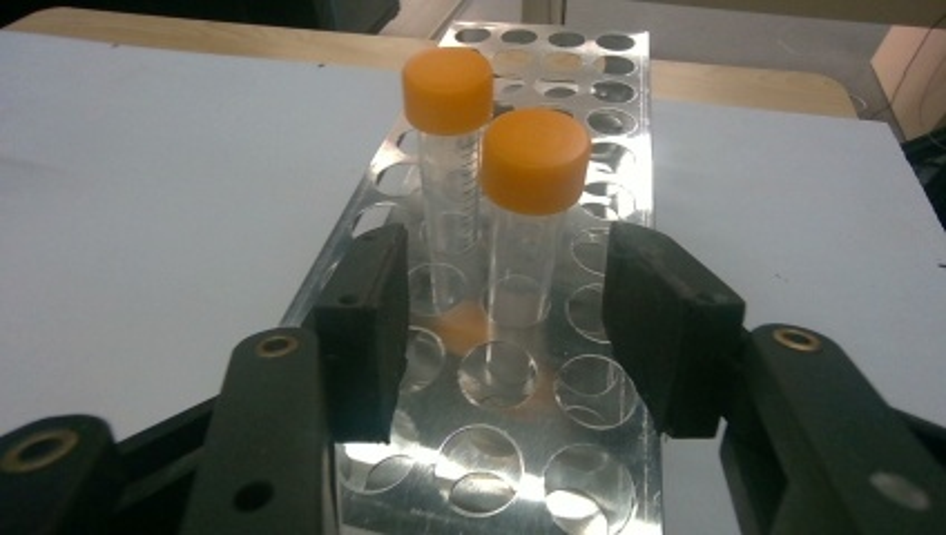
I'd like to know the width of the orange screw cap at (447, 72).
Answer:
0.019 meters.
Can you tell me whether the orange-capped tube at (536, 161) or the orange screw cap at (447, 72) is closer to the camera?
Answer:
The orange-capped tube.
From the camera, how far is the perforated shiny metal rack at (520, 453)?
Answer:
0.106 meters.
